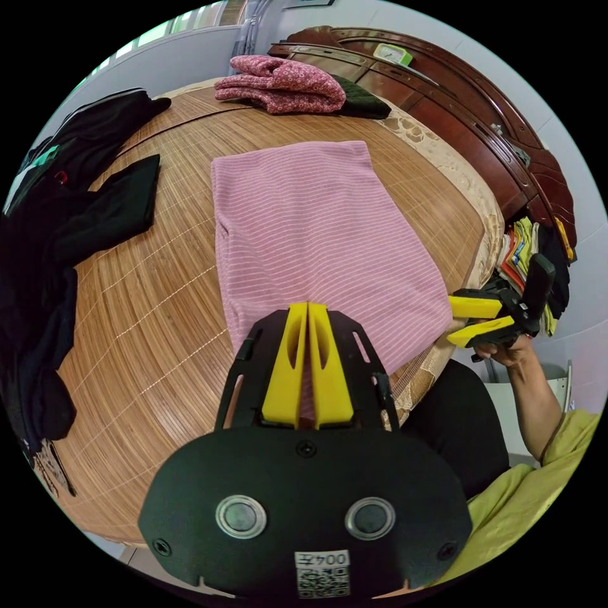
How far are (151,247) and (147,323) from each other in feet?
0.41

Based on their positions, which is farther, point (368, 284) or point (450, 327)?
point (450, 327)

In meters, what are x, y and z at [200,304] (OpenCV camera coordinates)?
(-0.137, -0.007, 0.210)

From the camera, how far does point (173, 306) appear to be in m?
0.20

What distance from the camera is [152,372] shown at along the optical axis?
0.17 metres

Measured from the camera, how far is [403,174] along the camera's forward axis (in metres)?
0.41

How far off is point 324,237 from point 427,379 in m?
0.29

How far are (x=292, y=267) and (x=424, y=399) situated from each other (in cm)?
36.1

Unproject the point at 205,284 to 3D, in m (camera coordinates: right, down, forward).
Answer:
(-0.134, -0.034, 0.217)

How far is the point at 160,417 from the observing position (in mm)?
159

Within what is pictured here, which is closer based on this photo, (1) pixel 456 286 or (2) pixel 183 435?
(2) pixel 183 435

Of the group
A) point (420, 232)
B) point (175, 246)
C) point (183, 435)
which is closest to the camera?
point (183, 435)

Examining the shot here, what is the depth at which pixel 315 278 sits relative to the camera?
220 millimetres

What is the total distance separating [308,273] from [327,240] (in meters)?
0.06

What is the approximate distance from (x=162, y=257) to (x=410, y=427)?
530 mm

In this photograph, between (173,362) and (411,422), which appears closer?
(173,362)

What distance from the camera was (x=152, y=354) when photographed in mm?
179

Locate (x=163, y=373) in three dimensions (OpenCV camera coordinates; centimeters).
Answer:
(-18.2, 8.1, 17.7)

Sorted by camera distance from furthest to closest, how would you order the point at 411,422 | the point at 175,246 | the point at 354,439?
the point at 411,422, the point at 175,246, the point at 354,439

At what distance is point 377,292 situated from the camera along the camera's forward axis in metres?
0.23

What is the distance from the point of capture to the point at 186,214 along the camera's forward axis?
0.773ft

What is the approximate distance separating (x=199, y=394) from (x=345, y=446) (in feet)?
0.67

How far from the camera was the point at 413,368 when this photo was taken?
0.25 m
